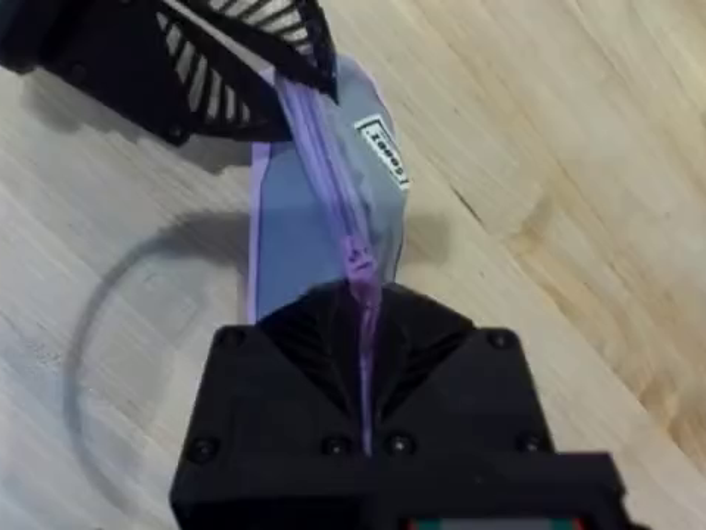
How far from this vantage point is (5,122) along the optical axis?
0.28 meters

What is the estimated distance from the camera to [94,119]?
0.29m

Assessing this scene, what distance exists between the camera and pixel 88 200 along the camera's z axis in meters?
0.29

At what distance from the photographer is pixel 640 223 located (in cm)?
36.1

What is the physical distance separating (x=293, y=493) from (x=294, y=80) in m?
0.18

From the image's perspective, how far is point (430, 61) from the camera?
0.33 metres

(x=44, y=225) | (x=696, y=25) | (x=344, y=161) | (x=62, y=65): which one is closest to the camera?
(x=62, y=65)

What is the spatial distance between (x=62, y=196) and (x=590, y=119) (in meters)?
0.32

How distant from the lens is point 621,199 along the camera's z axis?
14.04 inches

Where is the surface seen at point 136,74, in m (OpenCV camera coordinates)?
(-0.076, -0.067, 0.189)

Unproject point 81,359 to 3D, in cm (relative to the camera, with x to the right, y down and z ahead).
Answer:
(-14.7, 5.1, 29.5)

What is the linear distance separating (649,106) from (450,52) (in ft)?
0.47

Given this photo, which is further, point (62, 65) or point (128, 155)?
point (128, 155)

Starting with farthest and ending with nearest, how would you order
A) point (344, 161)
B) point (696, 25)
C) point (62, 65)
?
point (696, 25) > point (344, 161) > point (62, 65)

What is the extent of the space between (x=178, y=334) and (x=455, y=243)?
172mm

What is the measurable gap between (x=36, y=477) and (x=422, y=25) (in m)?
0.34

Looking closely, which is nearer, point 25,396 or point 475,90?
point 25,396

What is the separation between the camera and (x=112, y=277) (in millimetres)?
295

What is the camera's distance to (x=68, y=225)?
0.949 feet

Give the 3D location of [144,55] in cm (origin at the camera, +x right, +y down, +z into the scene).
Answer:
(-7.2, -7.3, 18.7)

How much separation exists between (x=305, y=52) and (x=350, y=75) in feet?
0.08

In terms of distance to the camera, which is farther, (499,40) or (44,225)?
(499,40)

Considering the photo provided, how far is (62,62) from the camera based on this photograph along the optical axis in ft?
0.59
